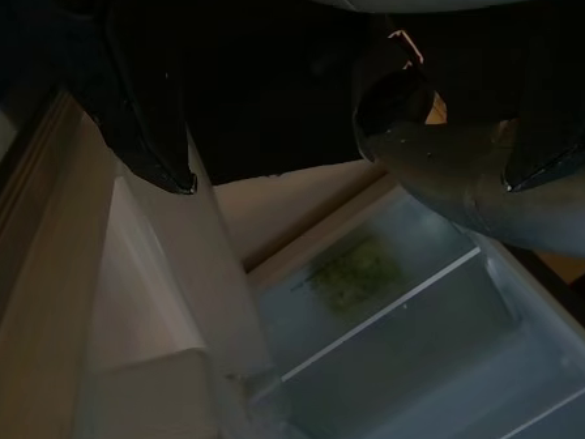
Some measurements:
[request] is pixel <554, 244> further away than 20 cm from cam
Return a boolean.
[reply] true
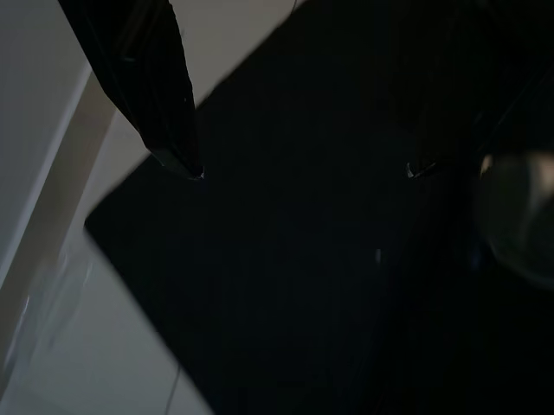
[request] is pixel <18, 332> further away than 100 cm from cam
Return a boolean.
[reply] false
